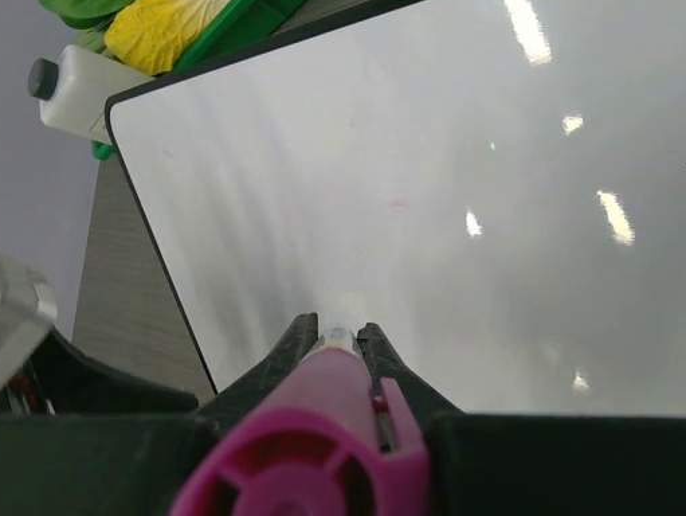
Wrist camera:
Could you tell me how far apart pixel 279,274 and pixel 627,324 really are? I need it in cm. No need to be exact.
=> Around 19 centimetres
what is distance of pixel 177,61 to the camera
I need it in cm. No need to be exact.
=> Around 53 centimetres
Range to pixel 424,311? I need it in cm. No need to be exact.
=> Around 24 centimetres
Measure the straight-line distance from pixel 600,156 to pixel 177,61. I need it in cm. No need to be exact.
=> Around 48 centimetres
